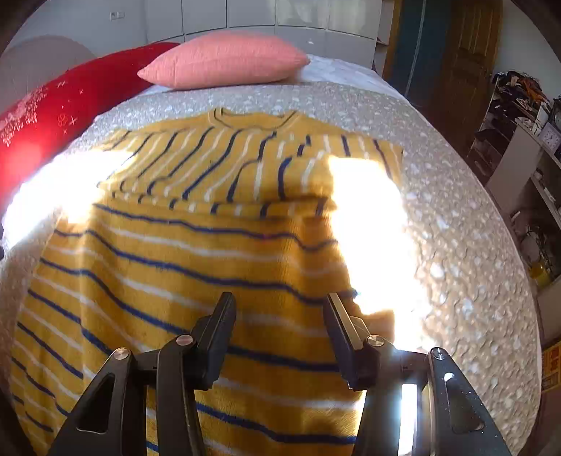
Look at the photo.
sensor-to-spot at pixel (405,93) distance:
89 inches
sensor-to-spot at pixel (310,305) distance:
5 inches
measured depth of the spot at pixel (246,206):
7 inches
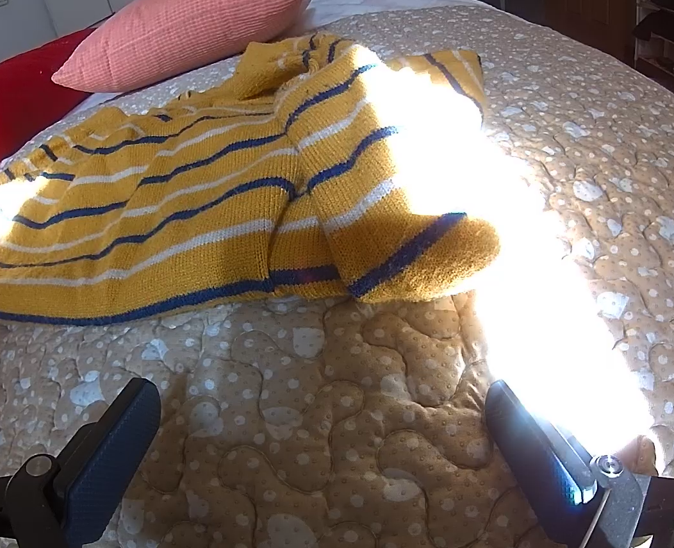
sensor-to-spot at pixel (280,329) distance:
6 inches
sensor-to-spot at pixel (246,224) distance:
5 inches
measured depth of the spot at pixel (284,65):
9 inches
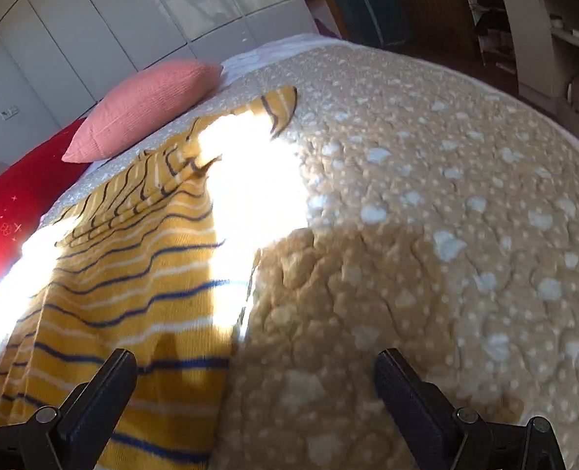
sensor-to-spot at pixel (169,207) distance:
9 inches
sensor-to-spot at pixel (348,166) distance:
8 inches
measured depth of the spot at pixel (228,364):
5 inches
